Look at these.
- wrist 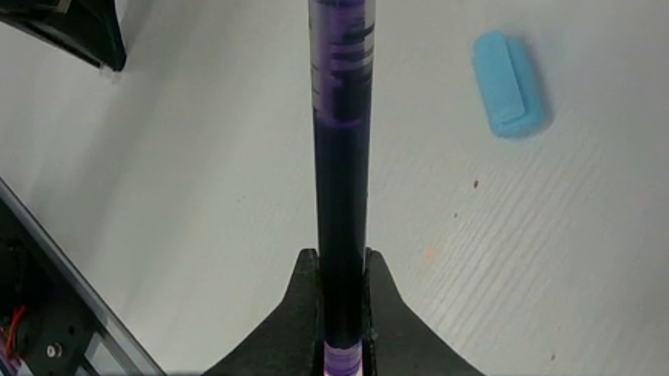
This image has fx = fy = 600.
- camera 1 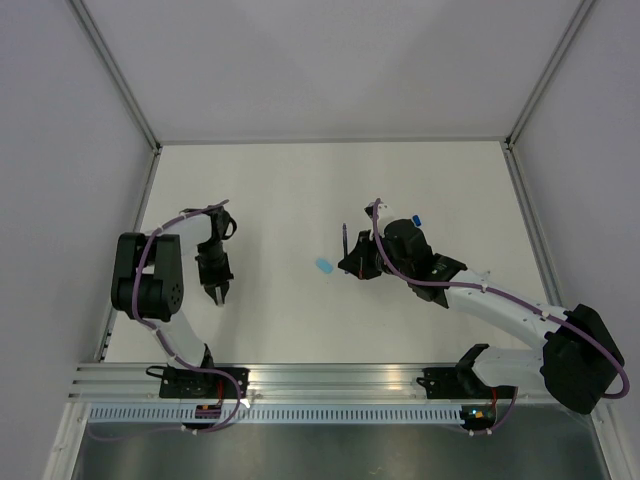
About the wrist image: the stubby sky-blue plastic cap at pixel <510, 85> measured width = 28 millimeters.
